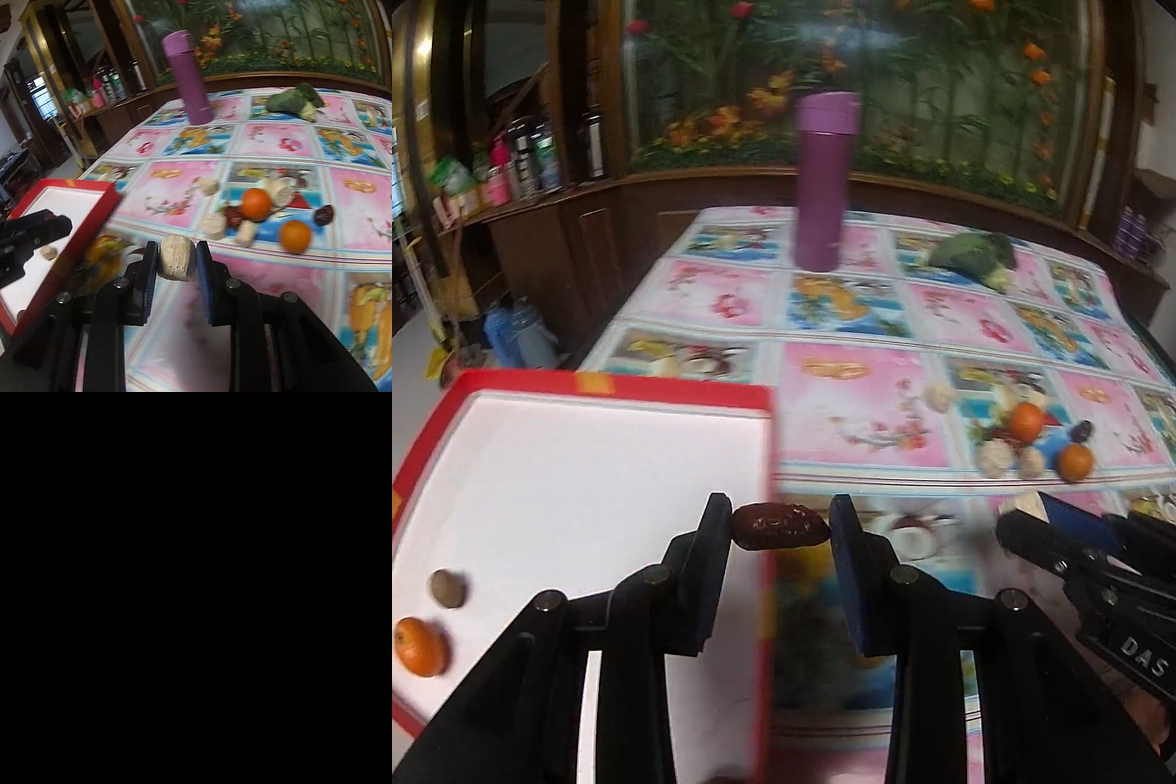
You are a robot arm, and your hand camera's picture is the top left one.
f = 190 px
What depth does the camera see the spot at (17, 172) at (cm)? 260 cm.
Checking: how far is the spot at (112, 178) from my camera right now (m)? 0.33 m.
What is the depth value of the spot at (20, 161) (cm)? 228 cm.
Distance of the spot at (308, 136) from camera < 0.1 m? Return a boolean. False
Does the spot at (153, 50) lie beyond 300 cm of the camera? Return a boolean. False
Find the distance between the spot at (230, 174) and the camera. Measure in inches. 10 in.
